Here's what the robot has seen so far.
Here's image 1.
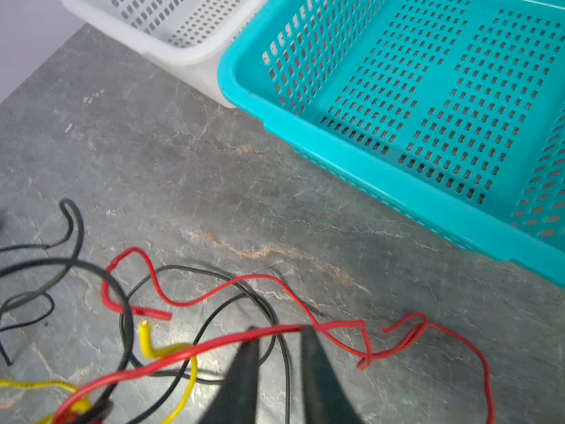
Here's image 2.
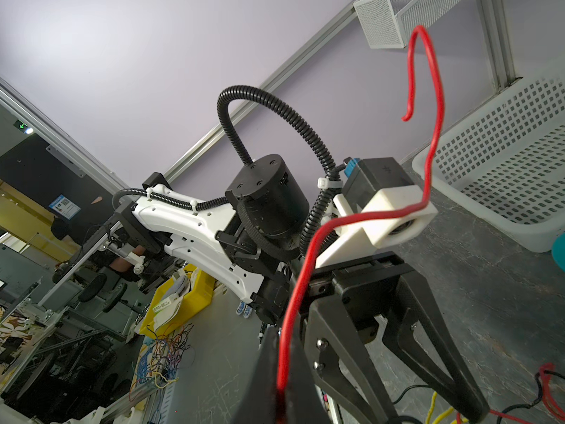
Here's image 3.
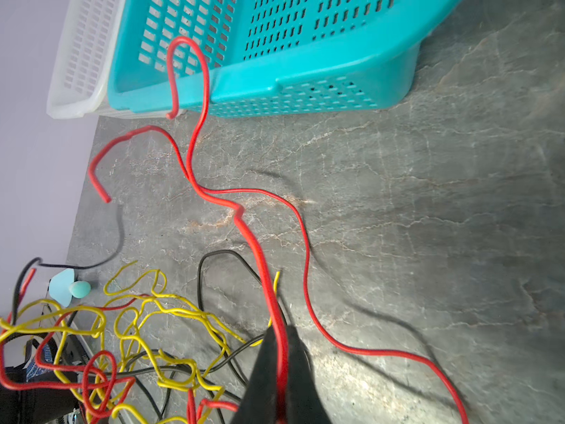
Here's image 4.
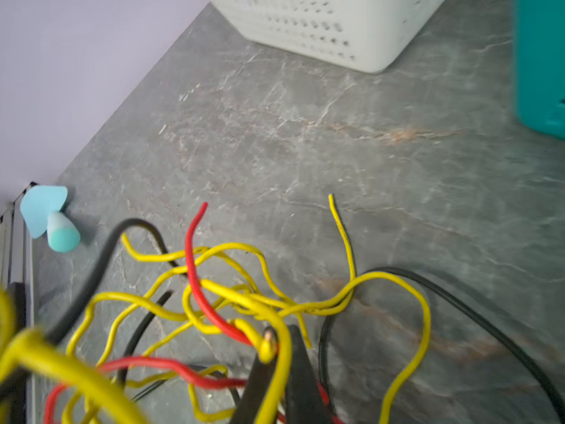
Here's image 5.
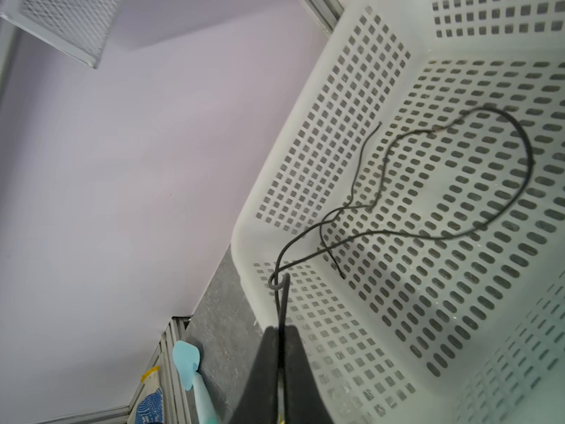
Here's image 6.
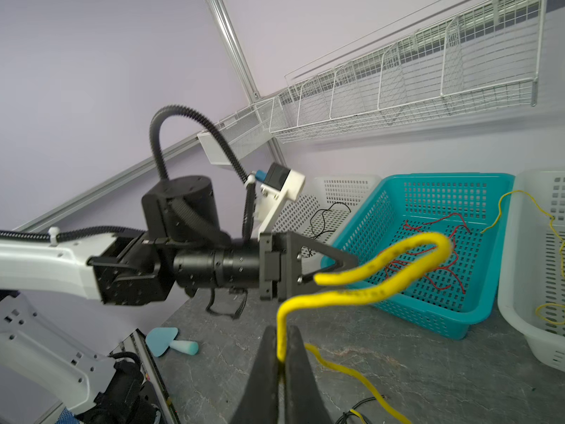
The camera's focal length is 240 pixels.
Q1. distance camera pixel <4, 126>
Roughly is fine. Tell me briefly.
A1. Looking through the camera, pixel <4, 126> is about 20 inches away.

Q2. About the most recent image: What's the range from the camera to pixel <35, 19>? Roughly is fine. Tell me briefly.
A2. The camera is separated from pixel <35, 19> by 20 inches.

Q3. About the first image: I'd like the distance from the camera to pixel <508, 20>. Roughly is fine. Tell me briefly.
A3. Seen from the camera, pixel <508, 20> lies at a depth of 10 inches.

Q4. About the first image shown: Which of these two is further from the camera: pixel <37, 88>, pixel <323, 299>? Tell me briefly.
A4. Of pixel <37, 88> and pixel <323, 299>, the more remote from the camera is pixel <37, 88>.

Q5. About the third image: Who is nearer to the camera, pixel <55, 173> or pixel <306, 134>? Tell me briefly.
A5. Out of pixel <55, 173> and pixel <306, 134>, closest to the camera is pixel <306, 134>.

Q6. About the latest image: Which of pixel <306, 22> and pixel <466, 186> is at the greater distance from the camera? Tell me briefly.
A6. Of pixel <306, 22> and pixel <466, 186>, the camera is farther from pixel <306, 22>.

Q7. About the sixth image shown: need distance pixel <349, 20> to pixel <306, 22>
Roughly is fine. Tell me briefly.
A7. In the real scene, pixel <349, 20> and pixel <306, 22> are separated by 5 inches, point to point.

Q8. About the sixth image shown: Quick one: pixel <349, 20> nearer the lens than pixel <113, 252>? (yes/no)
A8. No.

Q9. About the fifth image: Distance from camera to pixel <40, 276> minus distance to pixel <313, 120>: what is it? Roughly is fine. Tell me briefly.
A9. Taking pixel <313, 120> as the reference, pixel <40, 276> is farther away by 5 inches.

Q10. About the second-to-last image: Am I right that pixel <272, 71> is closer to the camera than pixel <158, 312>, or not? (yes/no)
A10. Yes.

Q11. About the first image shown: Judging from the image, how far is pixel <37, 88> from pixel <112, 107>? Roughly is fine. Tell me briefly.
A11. The 3D distance between pixel <37, 88> and pixel <112, 107> comes to 7 inches.

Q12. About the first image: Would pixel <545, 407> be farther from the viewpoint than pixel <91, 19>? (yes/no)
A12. No.

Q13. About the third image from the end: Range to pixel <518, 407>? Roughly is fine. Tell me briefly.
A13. The distance between the lens and pixel <518, 407> is 4 inches.

